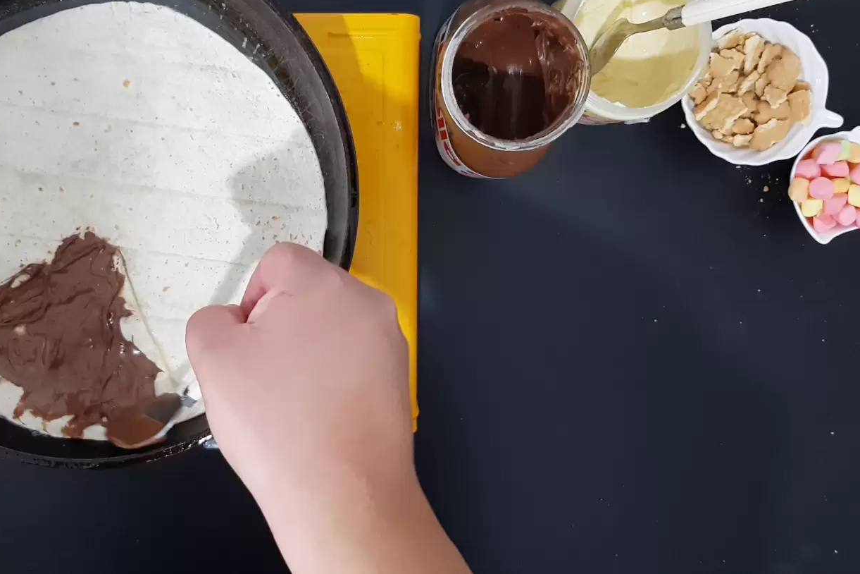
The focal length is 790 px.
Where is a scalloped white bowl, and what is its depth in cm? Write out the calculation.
Position in the image: (807, 75)
Edges: (744, 163), (804, 34)
Span in pixels = sqrt((804 - 744)**2 + (163 - 34)**2) = 142 px
Actual span ~ 7.4 cm
Depth = focal length * actual span / span in pixels = 790 * 7.4 / 142 = 41.2 cm
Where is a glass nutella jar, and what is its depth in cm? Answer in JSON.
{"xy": [505, 82], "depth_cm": 37.4}
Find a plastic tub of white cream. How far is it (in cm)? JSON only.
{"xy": [641, 53], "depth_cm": 38.9}
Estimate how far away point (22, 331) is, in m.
0.378
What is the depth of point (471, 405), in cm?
43.2
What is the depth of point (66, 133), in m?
0.384
